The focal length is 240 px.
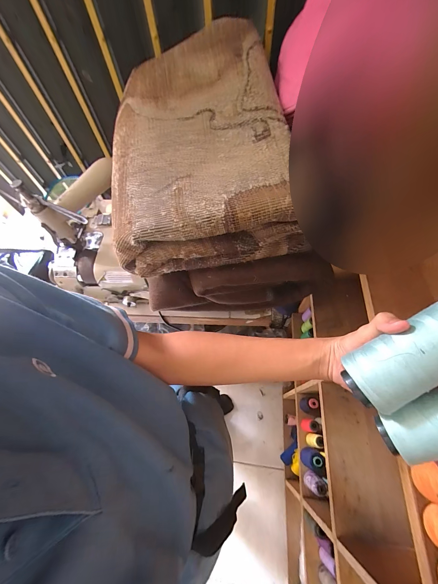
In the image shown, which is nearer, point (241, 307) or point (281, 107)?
point (281, 107)

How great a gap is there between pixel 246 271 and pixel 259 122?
292 millimetres

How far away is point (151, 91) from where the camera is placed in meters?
0.537

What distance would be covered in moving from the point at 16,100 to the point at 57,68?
0.218 m

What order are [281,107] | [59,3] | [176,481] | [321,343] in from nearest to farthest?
[176,481] → [321,343] → [281,107] → [59,3]

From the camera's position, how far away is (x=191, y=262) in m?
0.477

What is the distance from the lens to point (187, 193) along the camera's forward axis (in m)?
0.422

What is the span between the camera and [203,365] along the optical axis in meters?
0.321

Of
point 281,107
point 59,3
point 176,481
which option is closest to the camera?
point 176,481

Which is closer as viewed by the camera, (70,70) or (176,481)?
(176,481)

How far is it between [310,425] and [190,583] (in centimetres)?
61.8

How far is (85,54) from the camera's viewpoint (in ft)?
2.069

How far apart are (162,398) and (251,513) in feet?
3.934

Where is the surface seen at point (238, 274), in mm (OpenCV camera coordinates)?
(42, -36, 521)

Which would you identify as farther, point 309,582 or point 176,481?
point 309,582

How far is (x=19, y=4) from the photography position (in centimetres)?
54.1

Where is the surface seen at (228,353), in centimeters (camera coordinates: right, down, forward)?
(1.2, 8.1, 32.0)

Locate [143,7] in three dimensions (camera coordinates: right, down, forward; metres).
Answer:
(-0.141, -0.533, 0.457)

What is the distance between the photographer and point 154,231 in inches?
15.77

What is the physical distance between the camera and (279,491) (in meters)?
1.102

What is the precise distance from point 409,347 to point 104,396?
274 mm

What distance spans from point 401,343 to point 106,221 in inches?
29.78

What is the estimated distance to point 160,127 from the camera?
1.690 ft
